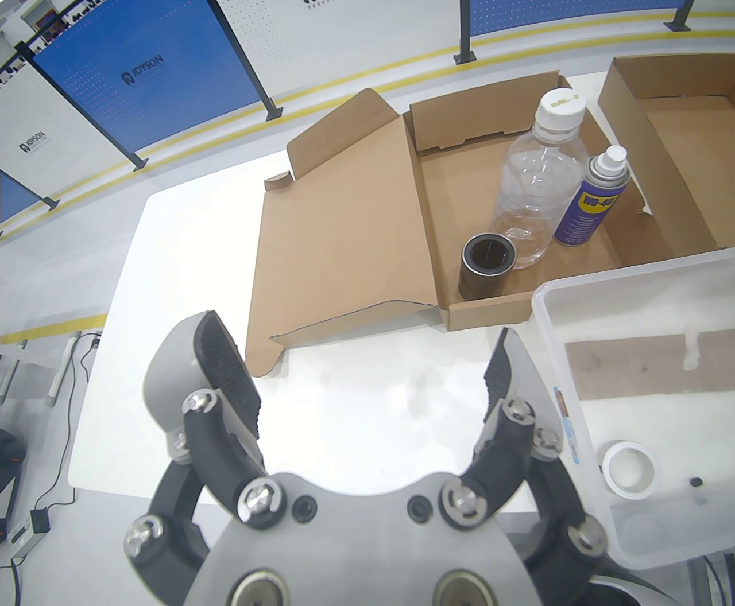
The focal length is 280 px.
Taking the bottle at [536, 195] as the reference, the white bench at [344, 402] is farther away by 10.5 centimetres.
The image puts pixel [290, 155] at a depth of 44.8 centimetres.
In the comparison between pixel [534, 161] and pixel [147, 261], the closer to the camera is pixel [534, 161].
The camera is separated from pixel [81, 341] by 168.3 centimetres.
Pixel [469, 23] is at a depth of 166.5 centimetres.
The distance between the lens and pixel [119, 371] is 44.3 centimetres.
